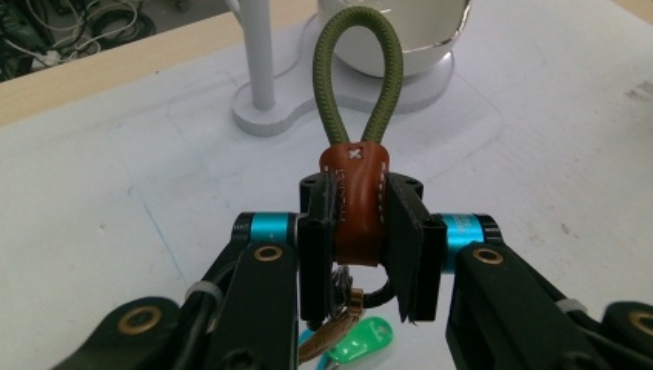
Prompt: What's the z-distance of the bowl at (x=427, y=28) from the camera? Report lengths in metres. Use a full sentence.
Response: From the viewpoint of this photo, the bowl at (x=427, y=28) is 0.326 m away.

Prompt: What's the z-distance of the surface at (x=496, y=23) from the camera? Report lengths in metres. Use a full sentence.
Response: From the viewpoint of this photo, the surface at (x=496, y=23) is 0.425 m away.

Prompt: What's the z-distance of the surface at (x=262, y=45) from the camera? Report lengths in metres. Use a full sentence.
Response: From the viewpoint of this photo, the surface at (x=262, y=45) is 0.247 m away.

